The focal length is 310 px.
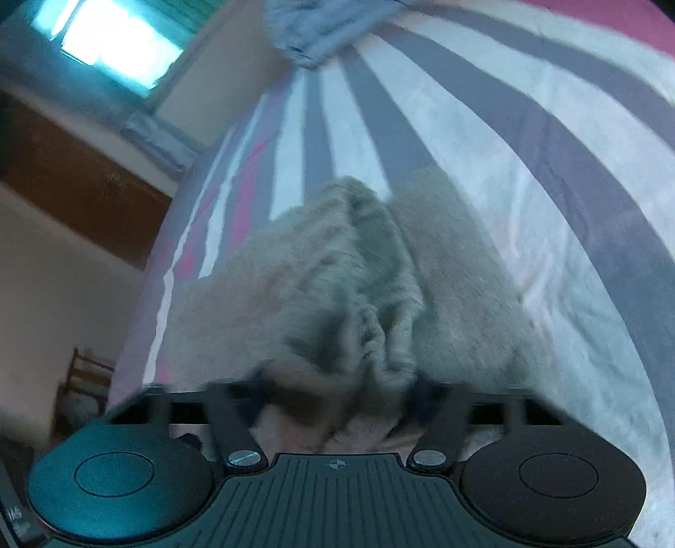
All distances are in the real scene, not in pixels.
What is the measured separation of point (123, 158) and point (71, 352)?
145.0 centimetres

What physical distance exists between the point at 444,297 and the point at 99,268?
286.5 centimetres

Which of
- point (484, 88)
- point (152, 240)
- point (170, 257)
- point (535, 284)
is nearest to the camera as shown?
point (535, 284)

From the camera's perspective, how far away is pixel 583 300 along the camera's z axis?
0.413 ft

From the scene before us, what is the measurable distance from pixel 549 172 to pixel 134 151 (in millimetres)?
2182

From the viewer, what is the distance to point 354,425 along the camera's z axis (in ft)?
0.428

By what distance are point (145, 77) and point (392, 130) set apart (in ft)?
6.362

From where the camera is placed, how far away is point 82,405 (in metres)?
1.442

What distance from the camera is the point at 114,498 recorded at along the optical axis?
0.119 feet

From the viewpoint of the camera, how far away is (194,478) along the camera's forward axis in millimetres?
47

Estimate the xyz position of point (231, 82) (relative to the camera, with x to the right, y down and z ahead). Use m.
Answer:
(-0.539, -1.106, 1.375)

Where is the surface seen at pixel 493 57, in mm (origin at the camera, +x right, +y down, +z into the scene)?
(181, -258, 246)

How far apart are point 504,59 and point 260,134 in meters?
0.581

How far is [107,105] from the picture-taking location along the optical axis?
1213 millimetres

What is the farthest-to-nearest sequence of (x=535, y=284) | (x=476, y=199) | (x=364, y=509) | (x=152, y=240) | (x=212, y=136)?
1. (x=152, y=240)
2. (x=212, y=136)
3. (x=476, y=199)
4. (x=535, y=284)
5. (x=364, y=509)

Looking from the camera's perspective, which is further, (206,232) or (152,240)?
(152,240)

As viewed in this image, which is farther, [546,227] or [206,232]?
[206,232]

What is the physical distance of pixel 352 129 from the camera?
0.370 meters

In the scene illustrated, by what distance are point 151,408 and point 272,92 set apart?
106.3 cm

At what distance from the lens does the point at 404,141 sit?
0.943 ft

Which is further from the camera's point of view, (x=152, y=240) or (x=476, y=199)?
(x=152, y=240)

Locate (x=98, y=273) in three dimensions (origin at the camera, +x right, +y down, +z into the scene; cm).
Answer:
(-197.6, -12.0, 214.2)

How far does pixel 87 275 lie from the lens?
6.706 ft
